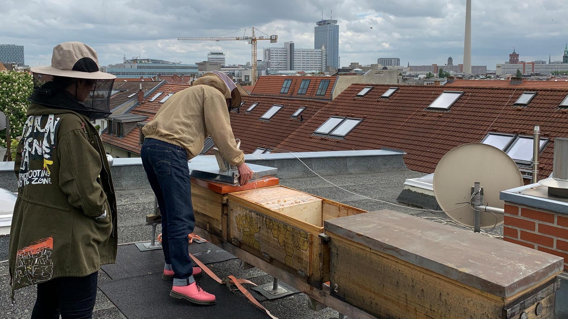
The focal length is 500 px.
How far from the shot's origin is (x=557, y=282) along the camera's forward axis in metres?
2.58

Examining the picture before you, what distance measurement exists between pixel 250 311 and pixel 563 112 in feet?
42.6

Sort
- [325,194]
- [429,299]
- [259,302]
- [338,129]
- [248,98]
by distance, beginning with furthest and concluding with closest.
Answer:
[248,98], [338,129], [325,194], [259,302], [429,299]

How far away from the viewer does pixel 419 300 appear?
264 centimetres

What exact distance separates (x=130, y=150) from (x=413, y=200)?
28.9 meters

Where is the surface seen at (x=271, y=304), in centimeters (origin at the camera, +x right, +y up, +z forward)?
(-10, -117, 406)

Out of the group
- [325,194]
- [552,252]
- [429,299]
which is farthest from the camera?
[325,194]

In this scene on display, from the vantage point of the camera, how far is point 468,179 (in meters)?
4.61

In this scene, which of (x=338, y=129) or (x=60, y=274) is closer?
(x=60, y=274)

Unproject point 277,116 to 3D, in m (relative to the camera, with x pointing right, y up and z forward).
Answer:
(-0.34, 2.33, 26.80)

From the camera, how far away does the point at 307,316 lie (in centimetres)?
387

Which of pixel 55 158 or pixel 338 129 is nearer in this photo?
pixel 55 158

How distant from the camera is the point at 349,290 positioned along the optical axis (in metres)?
3.07

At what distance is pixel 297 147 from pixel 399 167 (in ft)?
26.0

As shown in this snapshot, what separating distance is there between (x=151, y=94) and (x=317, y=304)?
140ft

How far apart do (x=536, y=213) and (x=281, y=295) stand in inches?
81.0

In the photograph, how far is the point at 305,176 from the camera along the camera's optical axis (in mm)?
9523

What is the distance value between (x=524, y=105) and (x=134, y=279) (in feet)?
44.8

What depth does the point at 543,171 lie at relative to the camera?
11719 mm

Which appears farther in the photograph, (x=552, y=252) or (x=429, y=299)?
(x=552, y=252)

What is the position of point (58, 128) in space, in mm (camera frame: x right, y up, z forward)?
(-1204, 164, 2668)

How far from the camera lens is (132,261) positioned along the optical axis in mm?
4891

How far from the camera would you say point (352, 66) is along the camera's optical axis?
76000 millimetres
